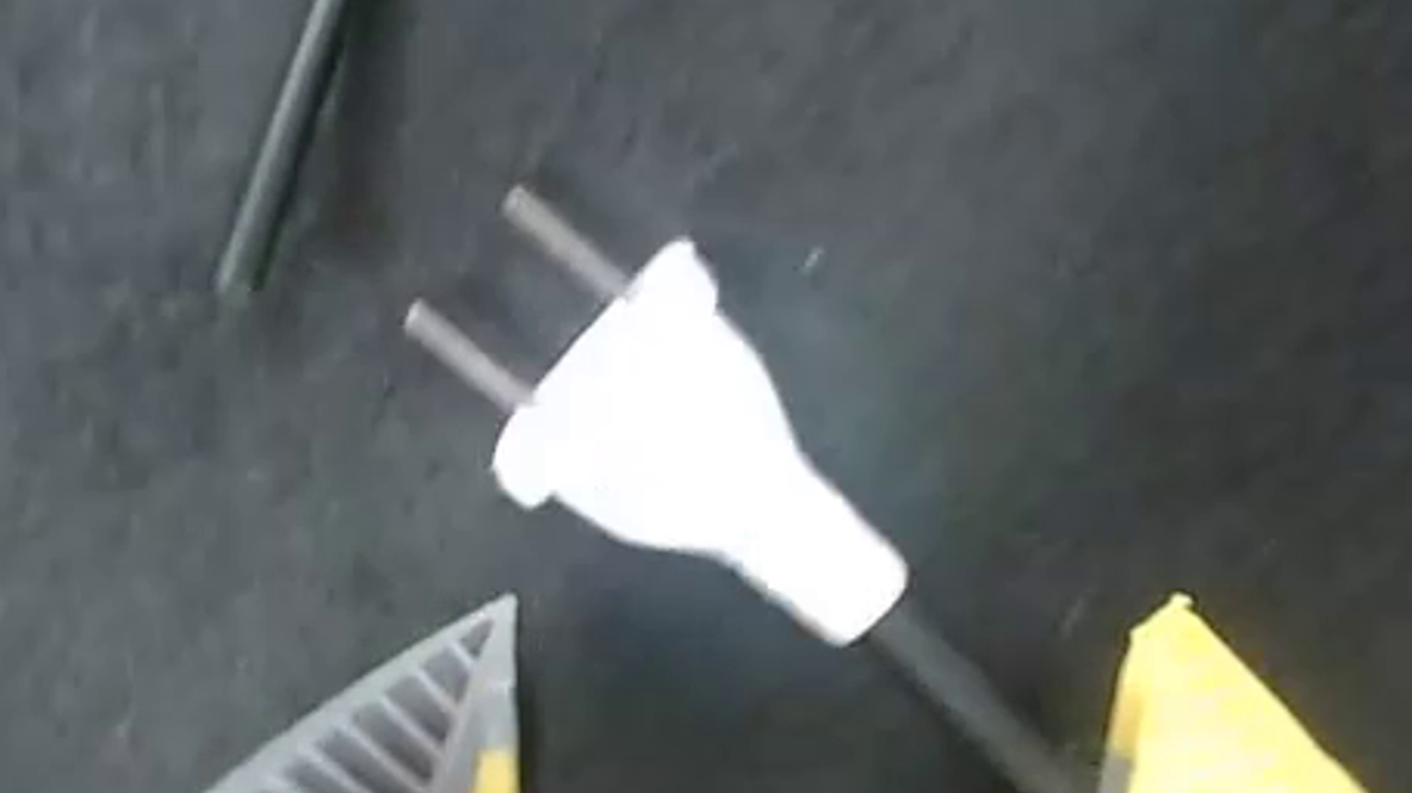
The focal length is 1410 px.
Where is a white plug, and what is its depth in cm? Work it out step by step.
Position in the image: (654, 432)
Edges: (558, 500), (762, 364)
Apparent size = √((762 − 558)² + (500 − 364)²) = 245 px
Physical size ≈ 2.3 cm
Depth = focal length × physical size / apparent size = 1410 × 2.3 / 245 = 13.2 cm
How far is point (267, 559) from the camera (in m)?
0.134
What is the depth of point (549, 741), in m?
0.143
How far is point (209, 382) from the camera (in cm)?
12.9
